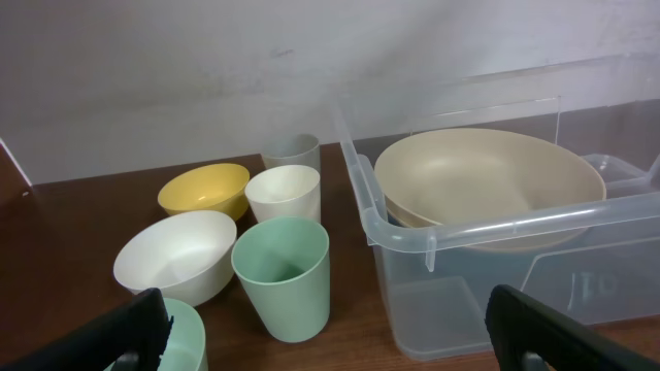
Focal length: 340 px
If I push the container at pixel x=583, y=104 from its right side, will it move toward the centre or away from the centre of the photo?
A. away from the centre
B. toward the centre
B. toward the centre
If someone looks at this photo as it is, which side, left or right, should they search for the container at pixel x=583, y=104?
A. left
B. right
B. right
